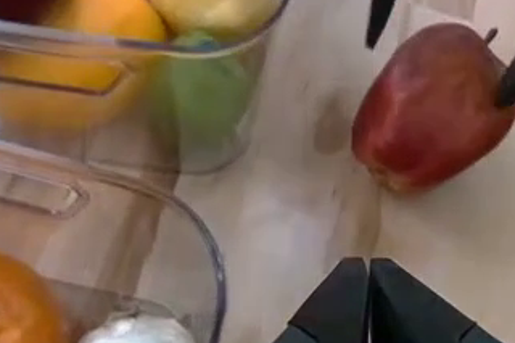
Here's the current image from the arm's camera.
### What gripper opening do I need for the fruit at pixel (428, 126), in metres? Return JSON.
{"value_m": 0.075}

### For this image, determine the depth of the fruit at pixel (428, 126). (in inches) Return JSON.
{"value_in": 8.7}

